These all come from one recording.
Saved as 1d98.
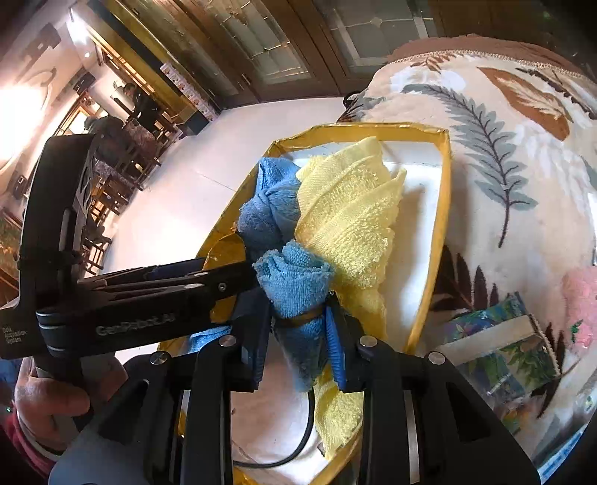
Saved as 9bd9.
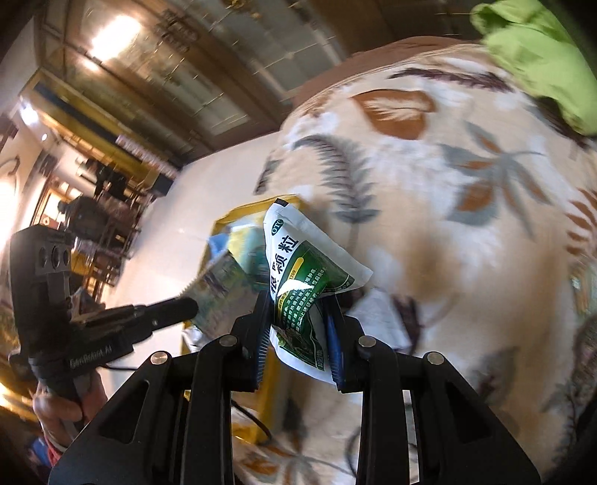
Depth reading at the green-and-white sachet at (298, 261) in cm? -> Roughly 10.7 cm.
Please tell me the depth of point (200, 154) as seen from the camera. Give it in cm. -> Estimated at 201.0 cm.
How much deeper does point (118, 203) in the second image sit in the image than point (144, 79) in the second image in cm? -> by 153.1 cm
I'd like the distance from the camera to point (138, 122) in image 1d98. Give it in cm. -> I'd say 230.7 cm.
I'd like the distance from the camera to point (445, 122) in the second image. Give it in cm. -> About 22.3 cm from the camera.
